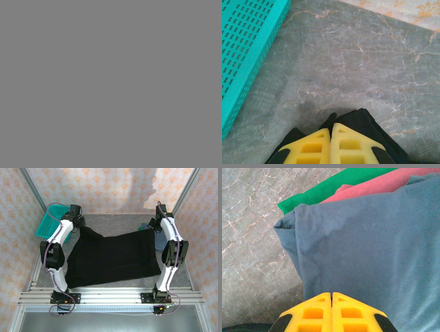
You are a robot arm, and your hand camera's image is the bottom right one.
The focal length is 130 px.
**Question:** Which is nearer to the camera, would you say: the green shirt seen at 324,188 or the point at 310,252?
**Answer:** The point at 310,252

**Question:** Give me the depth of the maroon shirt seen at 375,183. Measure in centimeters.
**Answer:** 16.7 centimeters

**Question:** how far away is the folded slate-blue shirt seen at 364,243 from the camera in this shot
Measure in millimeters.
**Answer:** 144 millimeters

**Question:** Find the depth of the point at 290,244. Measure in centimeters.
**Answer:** 17.1 centimeters

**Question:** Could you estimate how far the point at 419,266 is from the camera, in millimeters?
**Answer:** 136 millimeters

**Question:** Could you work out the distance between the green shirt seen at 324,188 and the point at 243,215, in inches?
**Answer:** 7.1 inches

